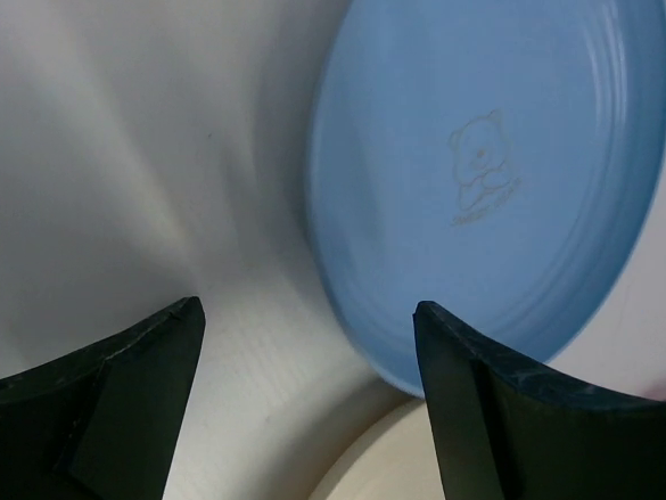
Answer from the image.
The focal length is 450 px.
shallower of the point at (138, 112) and the point at (465, 406) = The point at (465, 406).
the point at (196, 141) z-depth = 13.8 cm.
the point at (651, 78) distance to camera = 22.6 cm.
